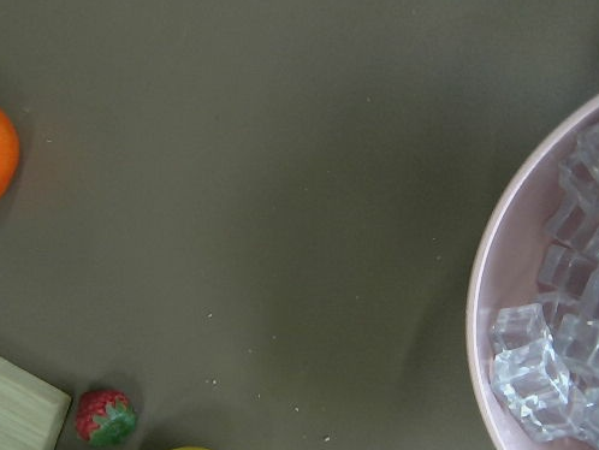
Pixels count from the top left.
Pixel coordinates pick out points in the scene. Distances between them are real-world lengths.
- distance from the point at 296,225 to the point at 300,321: 0.056 m
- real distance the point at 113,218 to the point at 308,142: 0.129 m
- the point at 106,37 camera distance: 0.342 m
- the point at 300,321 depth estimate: 0.319 m
